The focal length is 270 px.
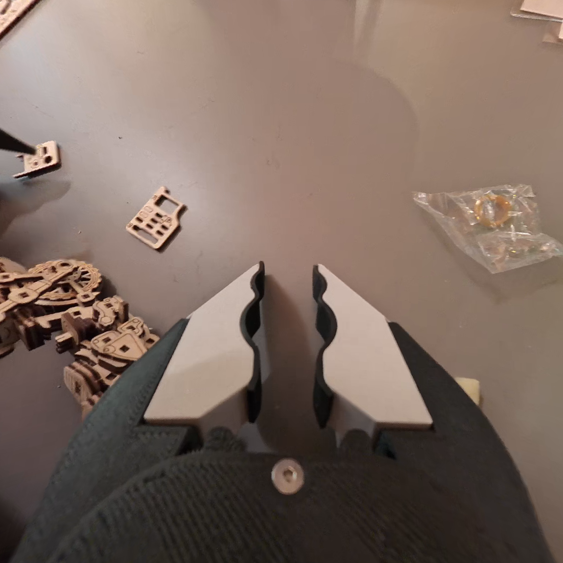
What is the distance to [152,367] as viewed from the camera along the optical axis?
76 mm

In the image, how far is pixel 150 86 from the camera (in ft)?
0.708

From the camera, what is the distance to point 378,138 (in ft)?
0.586

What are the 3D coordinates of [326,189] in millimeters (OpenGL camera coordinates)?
(29, 58, -171)

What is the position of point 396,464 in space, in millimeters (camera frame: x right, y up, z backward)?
(22, -35, -50)

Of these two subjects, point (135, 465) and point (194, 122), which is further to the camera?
point (194, 122)

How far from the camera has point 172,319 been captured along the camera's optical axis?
15.7cm

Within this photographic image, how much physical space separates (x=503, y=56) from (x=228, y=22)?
8.19 inches

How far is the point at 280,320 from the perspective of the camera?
5.88 inches

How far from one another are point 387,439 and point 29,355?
0.197 m

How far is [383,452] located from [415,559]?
0.076 feet

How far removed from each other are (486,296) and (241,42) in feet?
0.832

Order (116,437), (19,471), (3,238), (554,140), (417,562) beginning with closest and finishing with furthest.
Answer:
(417,562) < (116,437) < (19,471) < (554,140) < (3,238)

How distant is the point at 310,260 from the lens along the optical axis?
15.8 centimetres

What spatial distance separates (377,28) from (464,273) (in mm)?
199

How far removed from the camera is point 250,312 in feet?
0.330

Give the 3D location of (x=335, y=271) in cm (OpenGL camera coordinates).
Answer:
(3.1, 0.5, -15.5)

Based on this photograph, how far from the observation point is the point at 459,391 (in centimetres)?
6.7

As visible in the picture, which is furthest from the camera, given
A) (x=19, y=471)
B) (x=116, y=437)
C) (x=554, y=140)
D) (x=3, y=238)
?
(x=3, y=238)

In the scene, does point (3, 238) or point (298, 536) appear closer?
point (298, 536)

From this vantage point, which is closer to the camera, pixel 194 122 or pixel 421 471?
pixel 421 471

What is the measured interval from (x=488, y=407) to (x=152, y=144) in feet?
0.847

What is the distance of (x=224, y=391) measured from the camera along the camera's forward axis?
0.226 ft
